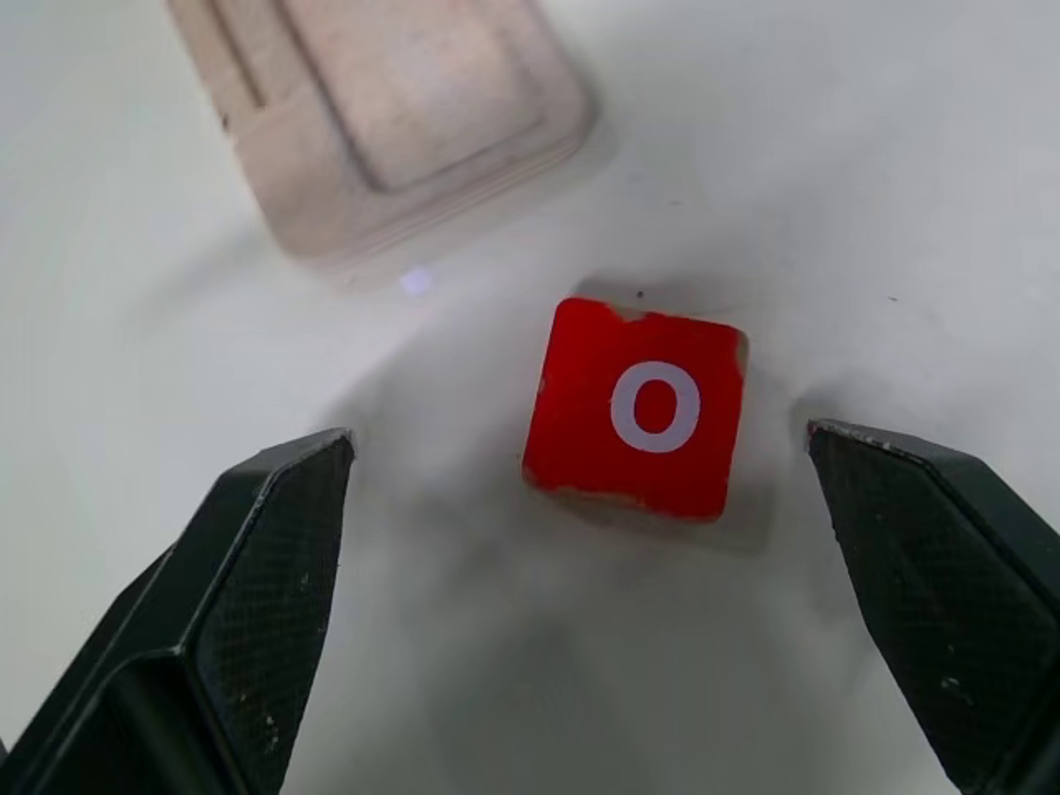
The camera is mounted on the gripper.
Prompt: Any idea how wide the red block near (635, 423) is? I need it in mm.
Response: About 32 millimeters

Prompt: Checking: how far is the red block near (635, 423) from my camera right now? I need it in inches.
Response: About 4.1 inches

